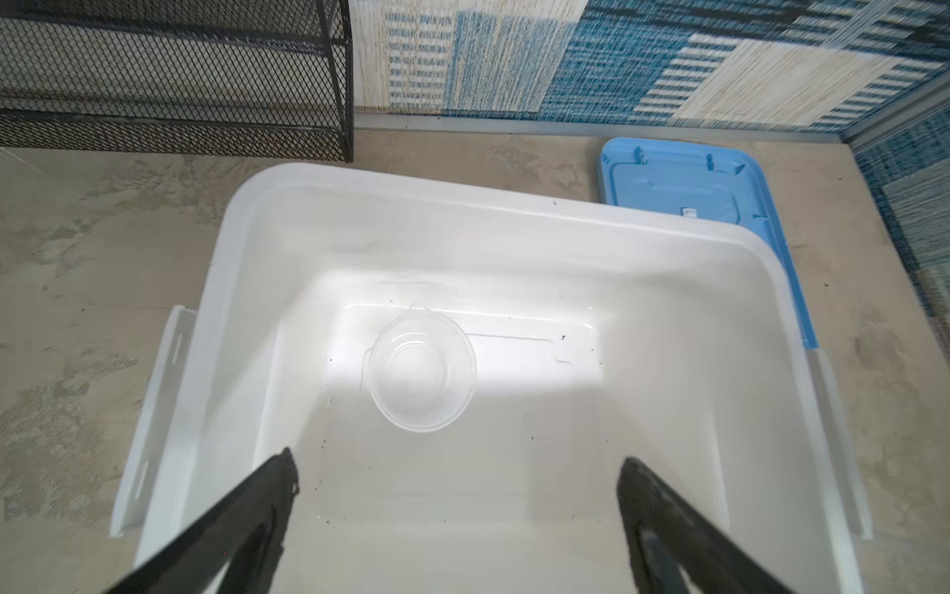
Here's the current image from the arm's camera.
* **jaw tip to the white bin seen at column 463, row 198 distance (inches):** 5.3
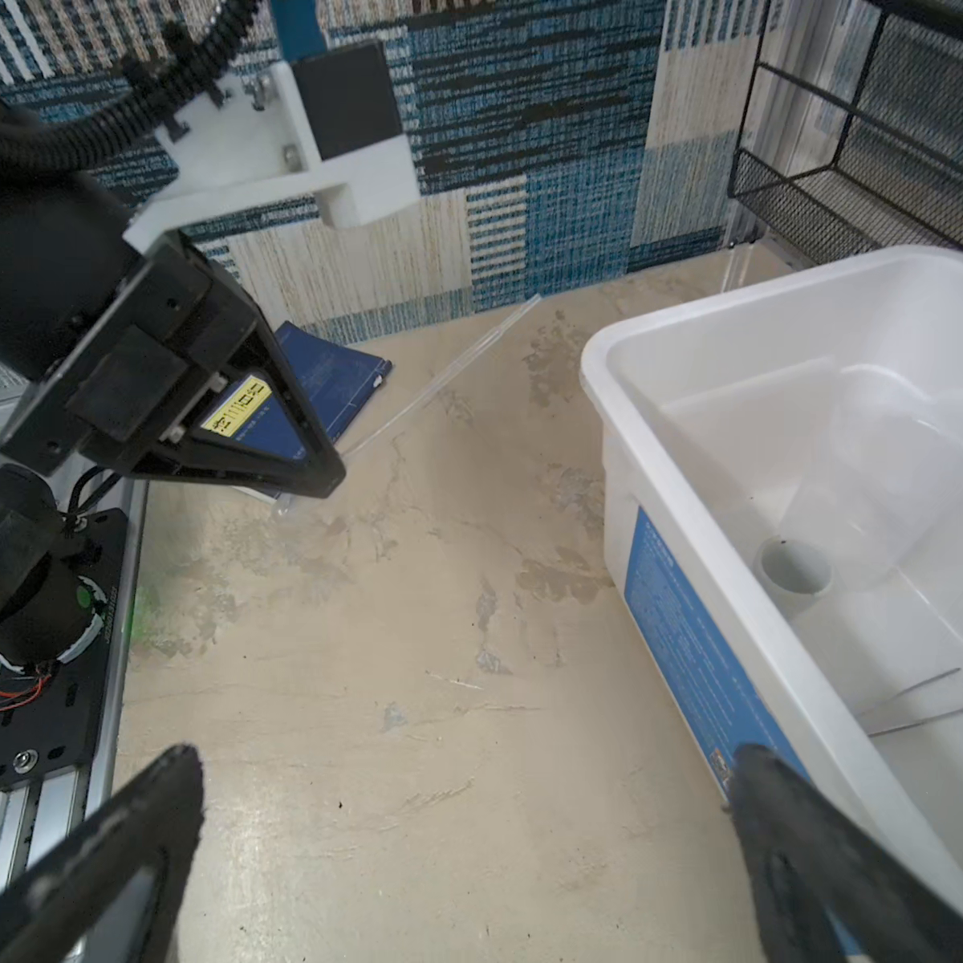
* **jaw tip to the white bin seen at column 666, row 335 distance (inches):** 10.1
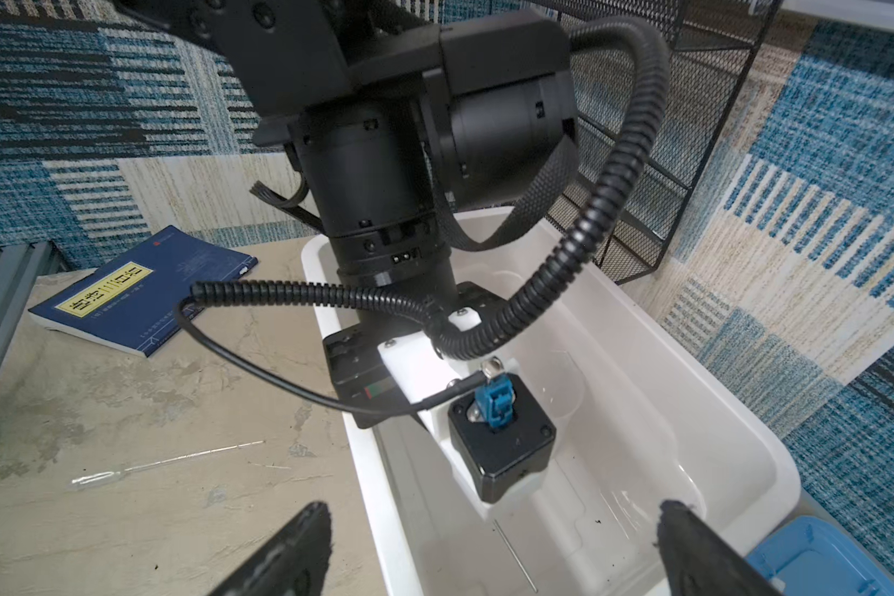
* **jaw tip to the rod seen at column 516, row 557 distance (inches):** 10.3
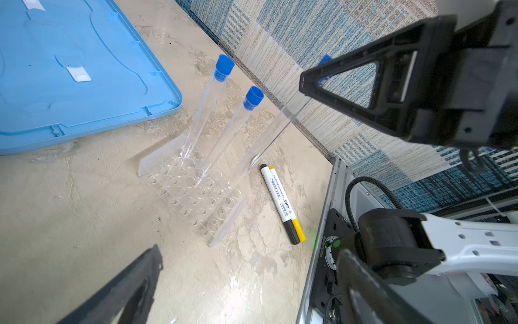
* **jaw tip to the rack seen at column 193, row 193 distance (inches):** 7.5
